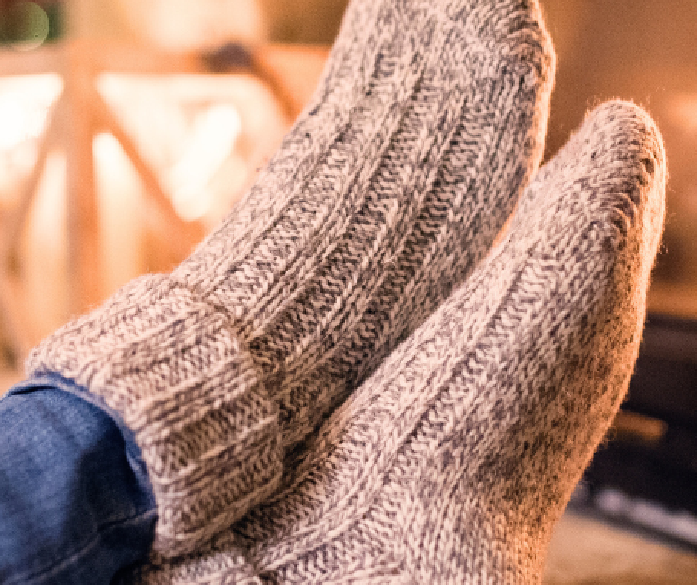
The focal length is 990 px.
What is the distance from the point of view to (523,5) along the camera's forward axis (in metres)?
0.68

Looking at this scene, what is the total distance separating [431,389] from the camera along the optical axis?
1.85 feet

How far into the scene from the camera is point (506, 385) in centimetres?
55

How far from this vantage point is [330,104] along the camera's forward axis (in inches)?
27.7

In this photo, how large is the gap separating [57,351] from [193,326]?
0.07 metres

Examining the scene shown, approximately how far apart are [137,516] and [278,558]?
89mm

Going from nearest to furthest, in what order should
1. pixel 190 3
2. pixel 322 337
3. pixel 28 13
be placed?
pixel 322 337 → pixel 190 3 → pixel 28 13

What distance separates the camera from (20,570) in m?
0.46

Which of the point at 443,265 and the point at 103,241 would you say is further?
the point at 103,241

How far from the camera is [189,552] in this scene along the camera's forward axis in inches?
20.7

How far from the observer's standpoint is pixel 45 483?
1.56ft

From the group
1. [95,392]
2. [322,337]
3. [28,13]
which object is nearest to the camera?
[95,392]

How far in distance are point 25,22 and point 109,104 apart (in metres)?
0.94

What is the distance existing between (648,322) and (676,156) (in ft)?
0.49

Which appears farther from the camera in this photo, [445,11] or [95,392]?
[445,11]

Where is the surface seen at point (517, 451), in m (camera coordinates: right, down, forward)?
(0.09, 0.09, 0.57)

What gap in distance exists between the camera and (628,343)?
1.95 ft

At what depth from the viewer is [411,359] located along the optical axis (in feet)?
1.93

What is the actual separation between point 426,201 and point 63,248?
585 mm

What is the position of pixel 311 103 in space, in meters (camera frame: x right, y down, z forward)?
(-0.03, -0.14, 0.72)

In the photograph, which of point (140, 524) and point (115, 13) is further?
point (115, 13)

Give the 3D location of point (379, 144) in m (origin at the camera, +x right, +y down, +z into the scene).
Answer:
(0.02, -0.10, 0.67)

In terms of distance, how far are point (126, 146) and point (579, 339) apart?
2.18ft
